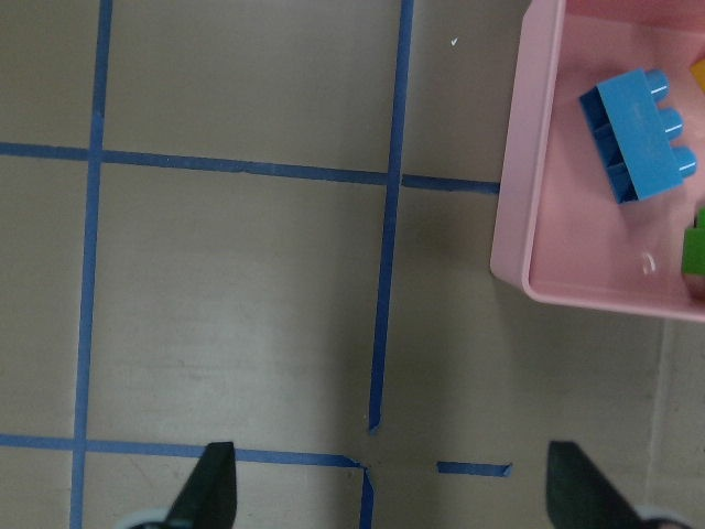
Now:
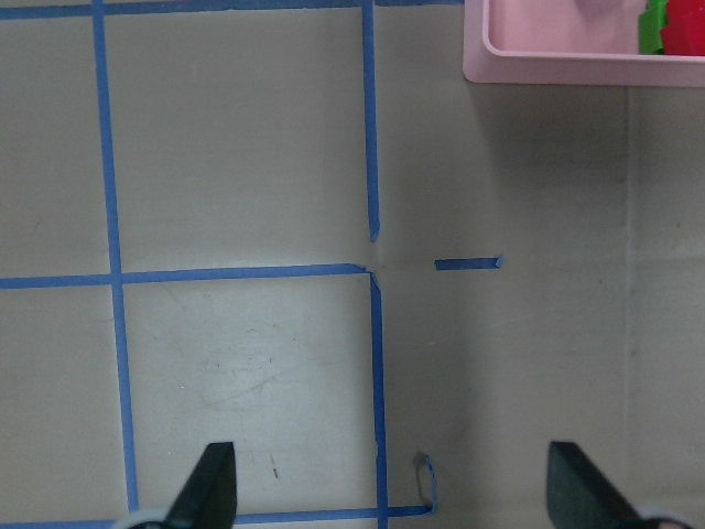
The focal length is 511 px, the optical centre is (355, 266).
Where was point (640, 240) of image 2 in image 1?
[662, 463]
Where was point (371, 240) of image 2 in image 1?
[369, 434]
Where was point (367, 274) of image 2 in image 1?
[360, 470]
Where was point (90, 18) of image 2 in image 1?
[86, 163]
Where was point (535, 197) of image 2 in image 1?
[554, 406]
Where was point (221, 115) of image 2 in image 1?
[220, 280]
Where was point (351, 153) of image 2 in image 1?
[358, 337]
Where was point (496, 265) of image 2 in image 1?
[504, 473]
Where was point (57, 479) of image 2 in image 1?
out of view
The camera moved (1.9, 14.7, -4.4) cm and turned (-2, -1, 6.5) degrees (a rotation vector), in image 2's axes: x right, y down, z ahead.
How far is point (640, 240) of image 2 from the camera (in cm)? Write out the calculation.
Same point in image 1: (662, 463)
Lens distortion: small
Without the rotation = (662, 463) rotated by (2, 1, -6.5) degrees = (690, 409)
Disparity in y = 409 - 240 = 169 px
Pixels from centre = 409 - 266 = 143 px
Depth = (focal length * move down - pixels from centre * move ahead) / disparity = (511 * 14.7 - 143 * (-4.4)) / 169 = (7511.7 - (-629.2)) / 169 = 8140.9 / 169 = 48.2 cm
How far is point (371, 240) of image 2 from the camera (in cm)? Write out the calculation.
Same point in image 1: (369, 434)
Lens distortion: small
Without the rotation = (369, 434) rotated by (2, 1, -6.5) degrees = (395, 412)
Disparity in y = 412 - 240 = 172 px
Pixels from centre = 412 - 266 = 146 px
Depth = (focal length * move down - pixels from centre * move ahead) / disparity = (511 * 14.7 - 146 * (-4.4)) / 172 = (7511.7 - (-642.4)) / 172 = 8154.1 / 172 = 47.4 cm
